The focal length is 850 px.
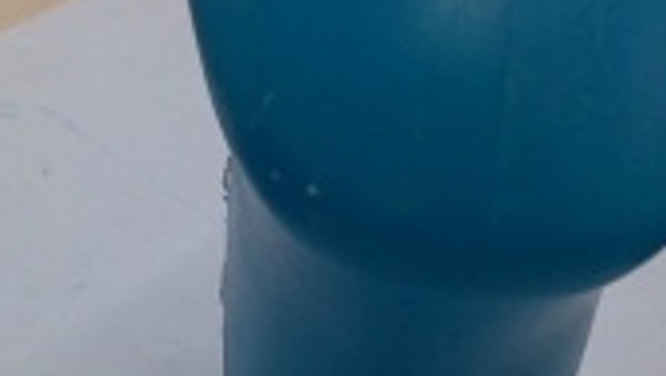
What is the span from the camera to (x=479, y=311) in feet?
0.225

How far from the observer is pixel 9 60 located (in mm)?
312

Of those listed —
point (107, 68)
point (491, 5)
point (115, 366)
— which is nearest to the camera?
point (491, 5)

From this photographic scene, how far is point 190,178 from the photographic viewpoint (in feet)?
0.895

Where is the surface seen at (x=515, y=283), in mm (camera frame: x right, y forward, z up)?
(14, 65, -7)

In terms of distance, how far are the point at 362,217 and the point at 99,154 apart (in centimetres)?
22.9

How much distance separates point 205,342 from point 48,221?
0.220 ft

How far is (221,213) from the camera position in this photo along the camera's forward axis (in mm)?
262

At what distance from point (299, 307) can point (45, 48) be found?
0.272 meters

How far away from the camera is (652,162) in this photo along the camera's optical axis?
0.062m

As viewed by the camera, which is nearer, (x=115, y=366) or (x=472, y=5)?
(x=472, y=5)

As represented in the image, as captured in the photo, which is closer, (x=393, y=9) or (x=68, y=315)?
(x=393, y=9)

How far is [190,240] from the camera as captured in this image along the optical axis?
252 mm

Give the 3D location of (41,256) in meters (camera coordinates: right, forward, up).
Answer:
(-0.085, 0.243, -0.020)

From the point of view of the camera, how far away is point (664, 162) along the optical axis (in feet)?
0.205

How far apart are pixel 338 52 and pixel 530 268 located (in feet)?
0.070

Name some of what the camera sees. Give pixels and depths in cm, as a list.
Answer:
- bottle (452, 154): 6.1 cm

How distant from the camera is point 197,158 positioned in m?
0.280
